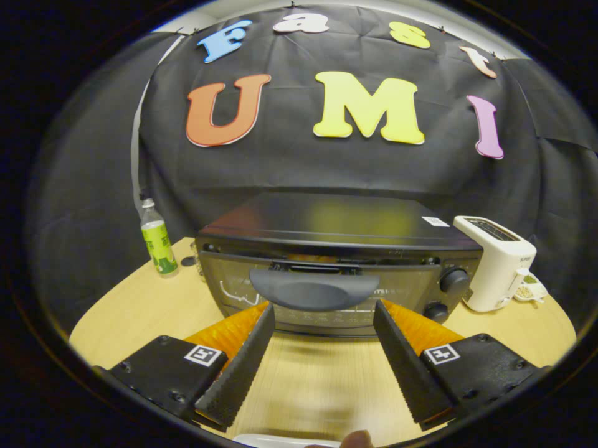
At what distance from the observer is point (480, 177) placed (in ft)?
1.586

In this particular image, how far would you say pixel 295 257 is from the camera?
18.8 cm

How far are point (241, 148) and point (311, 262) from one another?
525 mm

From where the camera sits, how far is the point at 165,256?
0.393 m

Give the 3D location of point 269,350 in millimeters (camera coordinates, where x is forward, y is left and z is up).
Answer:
(236, 49, -205)

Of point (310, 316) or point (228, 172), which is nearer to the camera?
point (310, 316)

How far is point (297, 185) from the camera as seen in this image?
22.63 inches

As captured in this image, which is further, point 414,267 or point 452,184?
point 452,184

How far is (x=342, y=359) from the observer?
212mm

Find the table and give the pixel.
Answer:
(126,311)

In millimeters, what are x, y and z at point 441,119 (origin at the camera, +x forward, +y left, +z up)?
(459, -447, 410)

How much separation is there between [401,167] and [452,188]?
0.202 metres

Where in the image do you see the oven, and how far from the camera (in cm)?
(334,249), 17.9 cm

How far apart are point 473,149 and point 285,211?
2.238 feet

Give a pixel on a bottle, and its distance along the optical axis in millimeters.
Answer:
(157,239), 372 millimeters

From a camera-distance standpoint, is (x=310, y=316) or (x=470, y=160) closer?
(x=310, y=316)

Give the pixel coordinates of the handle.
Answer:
(314, 289)

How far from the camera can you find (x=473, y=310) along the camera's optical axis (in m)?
0.245

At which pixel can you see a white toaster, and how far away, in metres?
[496, 261], 0.201 metres

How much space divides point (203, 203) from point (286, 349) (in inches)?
22.34

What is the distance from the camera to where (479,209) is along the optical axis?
20.56 inches

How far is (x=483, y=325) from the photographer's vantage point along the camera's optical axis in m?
0.200
